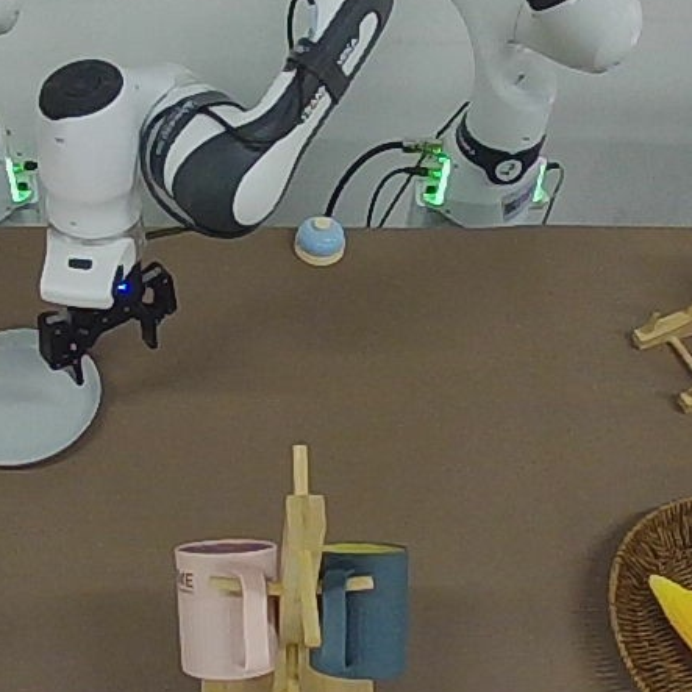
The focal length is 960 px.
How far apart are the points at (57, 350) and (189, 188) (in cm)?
25.3
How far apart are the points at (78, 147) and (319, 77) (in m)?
0.20
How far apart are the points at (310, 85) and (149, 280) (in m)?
0.28
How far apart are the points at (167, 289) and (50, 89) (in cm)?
27.6
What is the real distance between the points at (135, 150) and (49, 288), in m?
0.14
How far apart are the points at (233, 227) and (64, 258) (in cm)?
15.7
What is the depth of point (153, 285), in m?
0.99
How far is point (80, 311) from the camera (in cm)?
94.2
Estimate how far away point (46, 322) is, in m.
0.94
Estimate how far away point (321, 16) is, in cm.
78.5
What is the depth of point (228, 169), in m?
0.77
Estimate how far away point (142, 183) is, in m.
0.86
